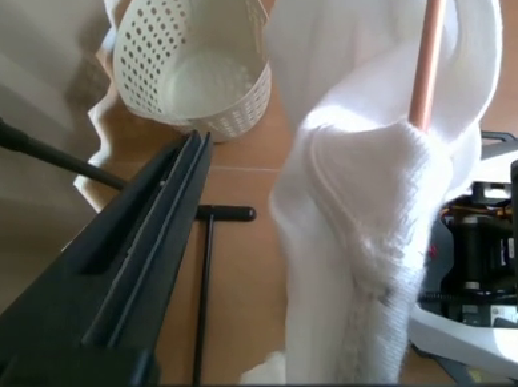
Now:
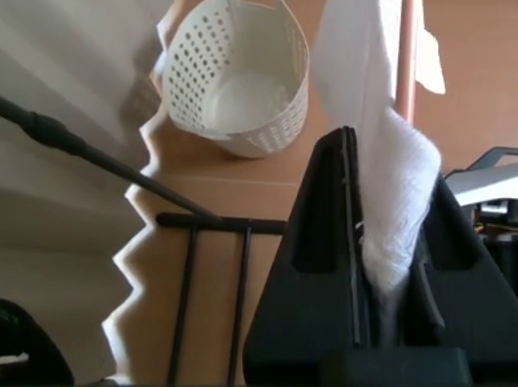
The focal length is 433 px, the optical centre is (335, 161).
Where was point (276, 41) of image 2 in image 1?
[236, 19]
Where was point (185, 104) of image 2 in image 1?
[139, 86]
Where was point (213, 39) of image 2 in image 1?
[168, 16]
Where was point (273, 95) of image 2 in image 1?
[234, 75]
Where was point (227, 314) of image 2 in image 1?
[191, 305]
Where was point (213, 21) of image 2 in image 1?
out of view
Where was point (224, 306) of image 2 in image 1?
[188, 297]
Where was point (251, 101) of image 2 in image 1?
[210, 83]
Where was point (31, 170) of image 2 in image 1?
out of view
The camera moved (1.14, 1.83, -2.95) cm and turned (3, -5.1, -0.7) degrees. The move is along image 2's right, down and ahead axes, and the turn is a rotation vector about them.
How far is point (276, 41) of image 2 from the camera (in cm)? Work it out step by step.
Match in image 1: (236, 19)
Lens distortion: small
Corrected for the turn = (236, 19) rotated by (-3, 5.1, 0.7) degrees = (279, 45)
Parallax in y = 45 − 41 = 4 px, too small to triangulate
Estimated depth ≈ 124.0 cm
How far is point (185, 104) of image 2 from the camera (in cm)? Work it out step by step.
Match in image 1: (139, 86)
Lens distortion: small
Corrected for the turn = (139, 86) rotated by (-3, 5.1, 0.7) degrees = (186, 109)
Parallax in y = 109 − 104 = 5 px, too small to triangulate
Estimated depth ≈ 120.4 cm
